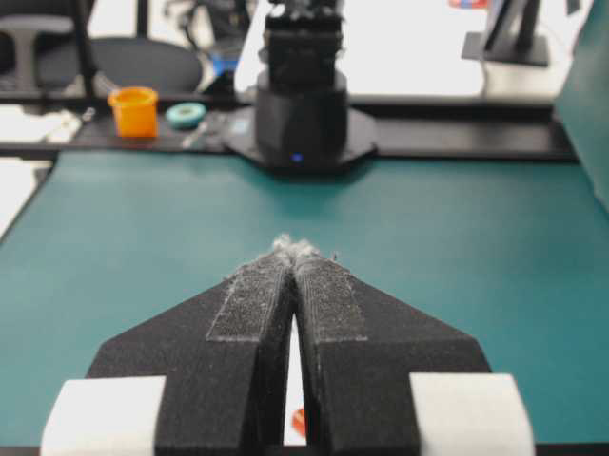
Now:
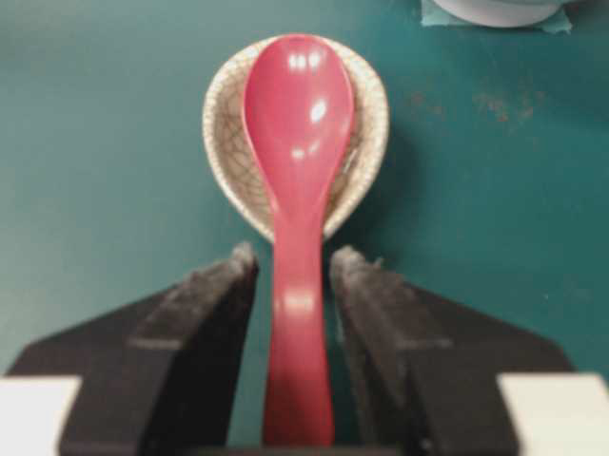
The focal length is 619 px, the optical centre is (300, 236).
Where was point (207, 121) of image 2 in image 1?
out of view
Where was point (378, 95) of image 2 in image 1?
out of view
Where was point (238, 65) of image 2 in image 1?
out of view
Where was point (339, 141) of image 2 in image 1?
out of view
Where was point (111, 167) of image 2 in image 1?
out of view
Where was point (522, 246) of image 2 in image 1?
out of view
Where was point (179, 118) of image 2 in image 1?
out of view
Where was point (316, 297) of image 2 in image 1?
out of view
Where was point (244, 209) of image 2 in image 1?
out of view
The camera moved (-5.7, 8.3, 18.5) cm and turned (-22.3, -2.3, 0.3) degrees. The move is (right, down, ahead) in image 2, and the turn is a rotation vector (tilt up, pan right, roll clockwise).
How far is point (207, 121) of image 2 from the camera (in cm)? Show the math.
Match in image 1: out of view, so can't triangulate
Depth by eye ~ 21.9 cm
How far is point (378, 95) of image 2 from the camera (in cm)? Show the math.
Match in image 1: out of view, so can't triangulate
Depth by eye ~ 21.8 cm
